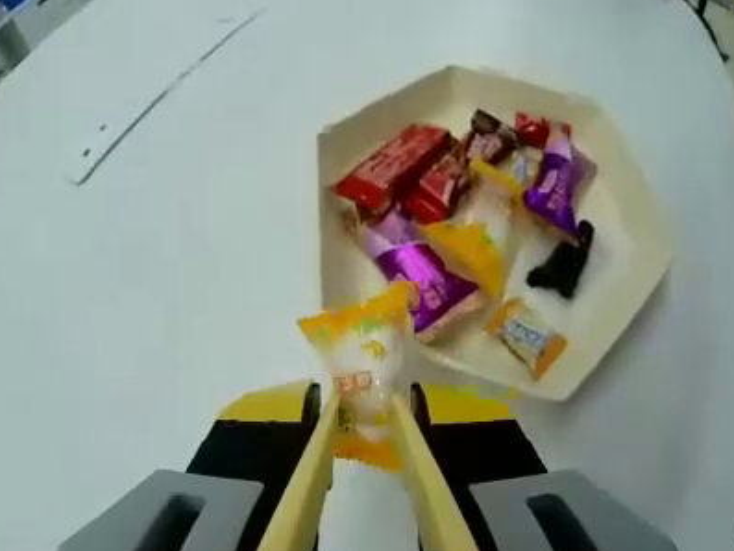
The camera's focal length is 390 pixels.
depth of the long flat strip located at x=156, y=93:
0.326 metres.
closer to viewer the cream hexagonal tray located at x=627, y=306 vs the orange-yellow snack packet located at x=361, y=355:
The orange-yellow snack packet.
estimated depth of the white table located at x=110, y=241:
0.250 metres.
line length the point at x=298, y=248 to the long flat strip located at x=156, y=93:
0.258 metres.
depth diff the point at x=298, y=248 - the point at x=559, y=320:
0.043 metres.
camera-nearest of the point at x=537, y=23 and the point at x=409, y=439:
The point at x=409, y=439.
farther item, the point at x=115, y=306 vs the point at x=52, y=189:
The point at x=52, y=189.
distance from camera to the point at x=250, y=328:
0.213 metres.
